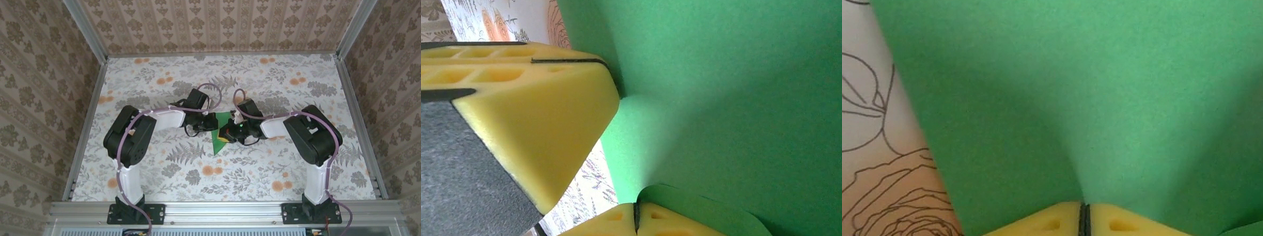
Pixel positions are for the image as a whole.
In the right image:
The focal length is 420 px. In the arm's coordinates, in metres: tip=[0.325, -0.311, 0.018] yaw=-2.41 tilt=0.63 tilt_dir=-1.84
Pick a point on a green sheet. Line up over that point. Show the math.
Green sheet: pixel (1073, 27)
Going straight down, the gripper lands at: (1081, 220)
Error right in the image ≈ -0.002 m
Error up in the image ≈ 0.044 m
Image right, in the arm's axes = (cos(yaw), sin(yaw)) = (cos(-2.41), sin(-2.41)) = (-0.744, -0.668)
Image up, in the arm's axes = (-sin(yaw), cos(yaw)) = (0.668, -0.744)
Move = error right · image right + error up · image up = -0.002 · (-0.744, -0.668) + 0.044 · (0.668, -0.744) = (0.031, -0.031) m
Goal = tip + move = (0.325, -0.311) + (0.031, -0.031) = (0.356, -0.342) m
Length of the move = √(0.031² + (-0.031)²) = 0.044 m
Lined up already (within 0.02 m)? 0.044 ≥ 0.02, so no
